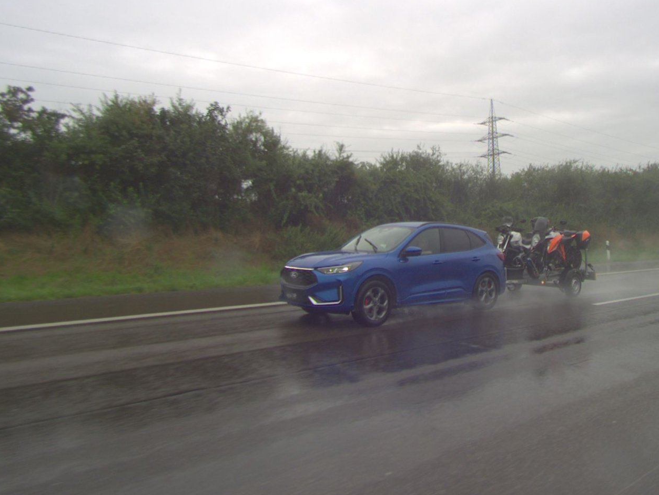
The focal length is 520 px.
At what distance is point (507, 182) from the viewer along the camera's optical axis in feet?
101

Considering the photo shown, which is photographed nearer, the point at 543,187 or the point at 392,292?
the point at 392,292

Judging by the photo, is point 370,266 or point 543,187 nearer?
point 370,266

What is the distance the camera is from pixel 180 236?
18.2 m

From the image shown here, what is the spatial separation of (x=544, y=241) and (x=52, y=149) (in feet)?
46.3

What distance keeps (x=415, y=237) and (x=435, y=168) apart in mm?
16169

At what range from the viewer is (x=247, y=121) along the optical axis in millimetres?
20760

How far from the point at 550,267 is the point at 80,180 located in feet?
46.7

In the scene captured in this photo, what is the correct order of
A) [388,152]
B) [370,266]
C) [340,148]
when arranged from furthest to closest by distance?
1. [388,152]
2. [340,148]
3. [370,266]

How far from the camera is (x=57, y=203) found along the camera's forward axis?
17154 millimetres

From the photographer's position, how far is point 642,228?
3669 cm

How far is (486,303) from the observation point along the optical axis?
29.9 feet

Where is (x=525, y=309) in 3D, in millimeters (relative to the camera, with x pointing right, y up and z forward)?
(3615, -1102, 9355)

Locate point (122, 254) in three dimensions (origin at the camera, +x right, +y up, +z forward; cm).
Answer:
(-600, -17, 1607)

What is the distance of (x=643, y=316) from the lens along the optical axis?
821cm

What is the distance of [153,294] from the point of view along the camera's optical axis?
12.2 meters

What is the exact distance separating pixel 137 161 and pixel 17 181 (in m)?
3.37

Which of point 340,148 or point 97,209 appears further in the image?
point 340,148

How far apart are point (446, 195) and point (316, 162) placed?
8242 millimetres

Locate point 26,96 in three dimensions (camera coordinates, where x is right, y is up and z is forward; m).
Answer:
(-9.25, 4.47, 17.03)

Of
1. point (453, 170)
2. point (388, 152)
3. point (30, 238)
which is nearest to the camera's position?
point (30, 238)

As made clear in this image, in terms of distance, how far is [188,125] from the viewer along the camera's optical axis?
1950cm

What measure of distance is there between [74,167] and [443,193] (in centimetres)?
1734
